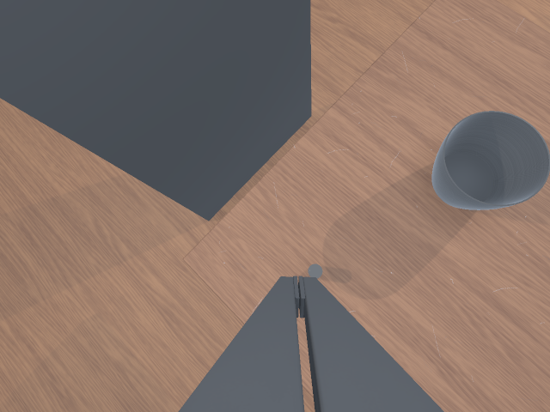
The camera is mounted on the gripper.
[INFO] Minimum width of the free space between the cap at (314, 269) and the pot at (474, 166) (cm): 16.8 cm
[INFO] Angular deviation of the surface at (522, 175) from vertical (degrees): 10°
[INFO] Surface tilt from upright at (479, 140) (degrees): 13°
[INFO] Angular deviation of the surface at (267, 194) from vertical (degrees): 90°
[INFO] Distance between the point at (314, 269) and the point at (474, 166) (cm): 24.9 cm
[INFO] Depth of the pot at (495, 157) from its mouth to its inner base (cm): 8.4 cm
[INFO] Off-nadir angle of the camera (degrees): 14°
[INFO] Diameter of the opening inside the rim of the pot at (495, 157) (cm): 10.4 cm
